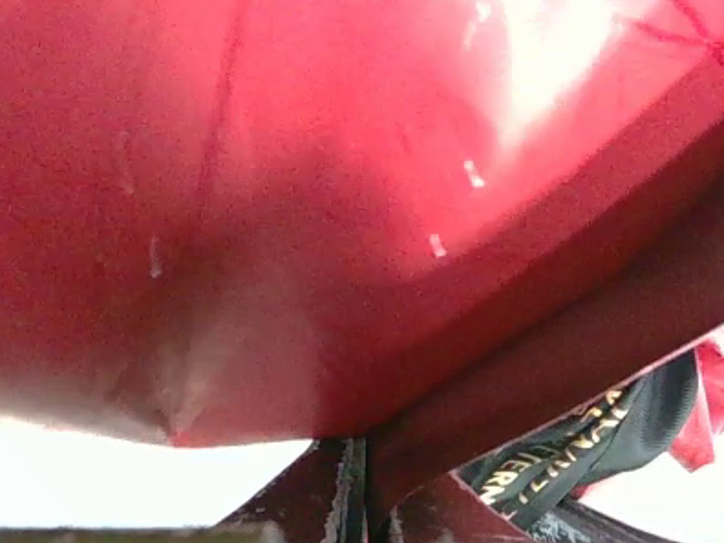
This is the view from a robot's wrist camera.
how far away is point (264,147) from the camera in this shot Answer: 10 cm
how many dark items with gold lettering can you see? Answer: There's one, at the lower right.
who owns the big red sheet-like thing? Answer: can't tell from the photo
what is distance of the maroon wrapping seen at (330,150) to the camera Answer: 10 cm
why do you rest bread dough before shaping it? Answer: Resting relaxes the gluten so the dough stretches without springing back.
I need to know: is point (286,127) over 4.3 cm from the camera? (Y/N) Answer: Y
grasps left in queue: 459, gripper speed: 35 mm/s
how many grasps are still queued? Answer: There are 459 grasps left in the queue.
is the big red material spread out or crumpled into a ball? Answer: It's spread out across most of the view.
